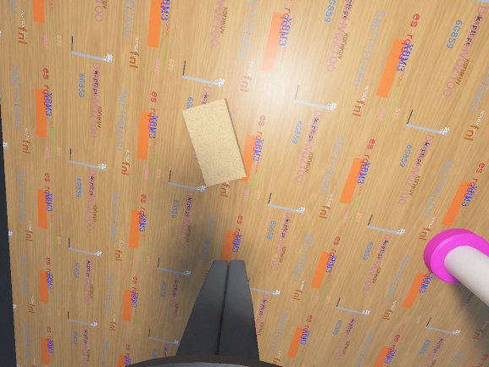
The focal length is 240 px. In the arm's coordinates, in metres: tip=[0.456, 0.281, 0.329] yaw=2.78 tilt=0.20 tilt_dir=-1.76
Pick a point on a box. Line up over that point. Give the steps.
Box: pixel (215, 141)
Spot straight below the gripper: (249, 159)
Offset right in the image ≈ -0.047 m
Offset up in the image ≈ 0.031 m
Image right, in the arm's axes = (cos(yaw), sin(yaw)) = (cos(2.78), sin(2.78)) = (-0.935, 0.354)
Image up, in the arm's axes = (-sin(yaw), cos(yaw)) = (-0.354, -0.935)
Move = offset right × image right + offset up × image up = -0.047 × (-0.935, 0.354) + 0.031 × (-0.354, -0.935) = (0.033, -0.046) m
New position = tip + move = (0.456, 0.281) + (0.033, -0.046) = (0.489, 0.235) m
Length of the move = √(0.033² + (-0.046)²) = 0.057 m
Already lined up (within 0.02 m)? 0.057 ≥ 0.02, so no
